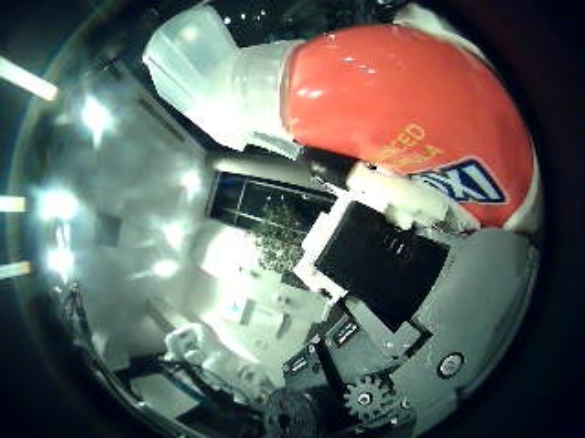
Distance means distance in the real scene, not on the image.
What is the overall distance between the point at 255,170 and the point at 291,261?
2.074 metres

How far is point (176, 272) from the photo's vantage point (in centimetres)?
301.7

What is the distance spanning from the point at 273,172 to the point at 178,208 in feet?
8.197

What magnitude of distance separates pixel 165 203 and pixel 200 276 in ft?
7.847

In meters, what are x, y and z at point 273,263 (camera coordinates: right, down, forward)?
(-0.315, 0.906, 2.545)

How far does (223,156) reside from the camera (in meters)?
3.086

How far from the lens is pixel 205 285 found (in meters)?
3.510

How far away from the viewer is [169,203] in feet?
8.358

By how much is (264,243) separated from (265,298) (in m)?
1.769

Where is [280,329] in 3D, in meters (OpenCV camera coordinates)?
(-0.260, 3.126, 3.162)

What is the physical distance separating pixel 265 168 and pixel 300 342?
14.750 feet

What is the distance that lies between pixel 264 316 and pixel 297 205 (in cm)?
326.7

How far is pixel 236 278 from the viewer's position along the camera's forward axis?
346.4 cm

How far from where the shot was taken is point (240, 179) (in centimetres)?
402.6

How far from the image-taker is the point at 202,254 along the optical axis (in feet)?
12.022

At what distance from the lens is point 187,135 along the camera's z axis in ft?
8.007

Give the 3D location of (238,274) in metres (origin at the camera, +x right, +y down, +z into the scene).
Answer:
(-1.387, 1.598, 3.483)

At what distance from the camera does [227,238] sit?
147.63 inches
